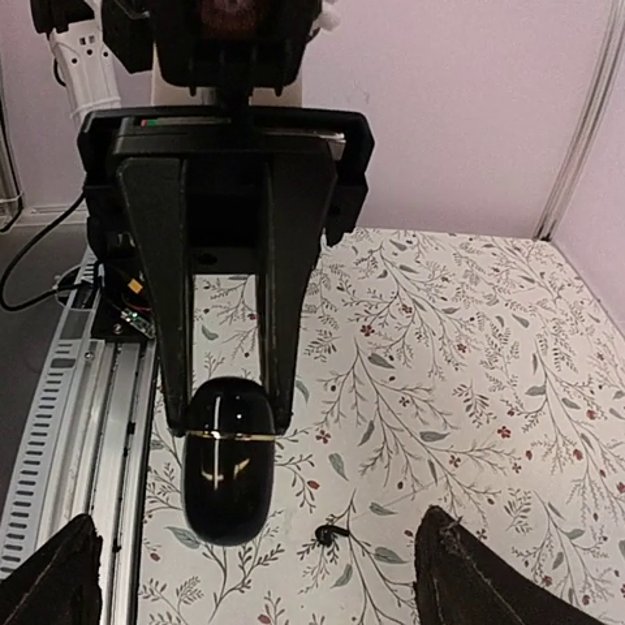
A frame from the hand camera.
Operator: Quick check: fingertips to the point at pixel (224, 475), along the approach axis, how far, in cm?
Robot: 0.7 cm
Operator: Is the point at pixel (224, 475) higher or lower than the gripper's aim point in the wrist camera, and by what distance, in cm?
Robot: 1.4 cm up
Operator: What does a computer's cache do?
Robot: It keeps frequently used data close at hand so it can be accessed faster.
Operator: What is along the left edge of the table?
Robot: It is a silver metal rail or track.
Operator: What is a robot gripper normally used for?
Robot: It is used to grasp, hold and move objects.
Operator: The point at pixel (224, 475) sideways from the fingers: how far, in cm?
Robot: 0.7 cm left
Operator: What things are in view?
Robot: Robot gripper, glossy black rounded object, patterned surface, metal rail, cables, small black item, pale walls
